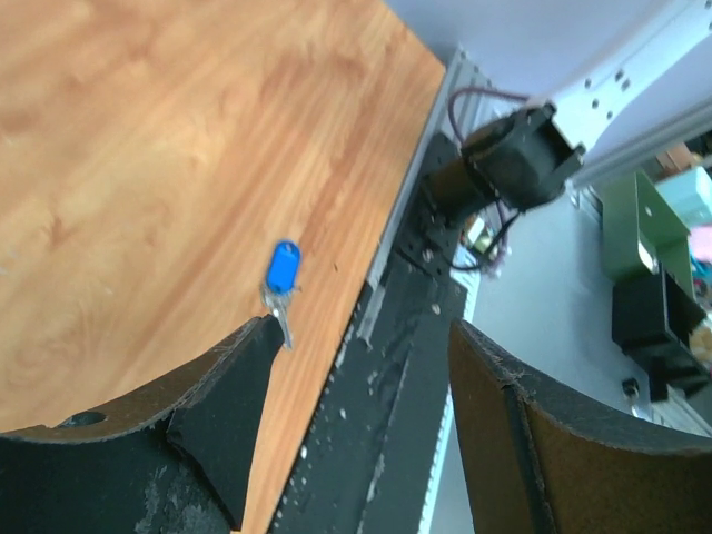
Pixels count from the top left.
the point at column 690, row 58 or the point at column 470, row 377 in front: The point at column 470, row 377.
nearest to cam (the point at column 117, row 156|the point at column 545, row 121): The point at column 117, row 156.
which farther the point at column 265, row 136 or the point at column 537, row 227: The point at column 537, row 227.
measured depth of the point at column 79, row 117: 318 mm.
